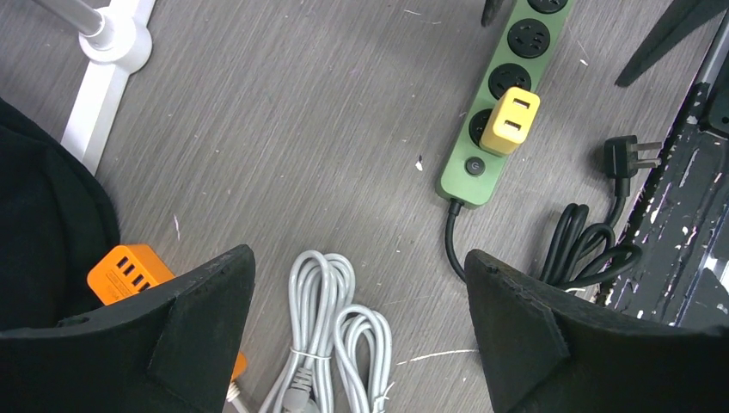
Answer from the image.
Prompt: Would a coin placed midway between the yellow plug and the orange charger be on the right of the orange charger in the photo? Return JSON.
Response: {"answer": "yes"}

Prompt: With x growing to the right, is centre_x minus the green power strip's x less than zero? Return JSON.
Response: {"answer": "yes"}

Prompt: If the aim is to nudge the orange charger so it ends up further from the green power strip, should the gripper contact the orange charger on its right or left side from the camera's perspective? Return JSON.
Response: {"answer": "right"}

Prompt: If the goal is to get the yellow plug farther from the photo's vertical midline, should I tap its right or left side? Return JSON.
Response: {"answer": "left"}

